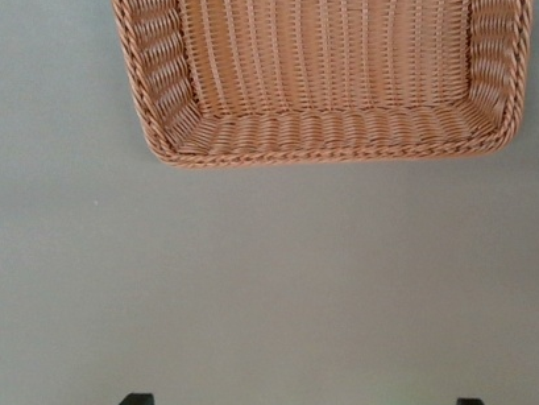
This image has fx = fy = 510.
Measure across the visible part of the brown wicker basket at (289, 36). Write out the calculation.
Actual size ≈ 34.3 cm
Edge pixels: (121, 38), (527, 38)
Apparent size = 527 - 121 = 406 px
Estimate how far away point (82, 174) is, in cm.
55.6
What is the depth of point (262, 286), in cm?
61.2
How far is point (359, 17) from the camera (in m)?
0.476
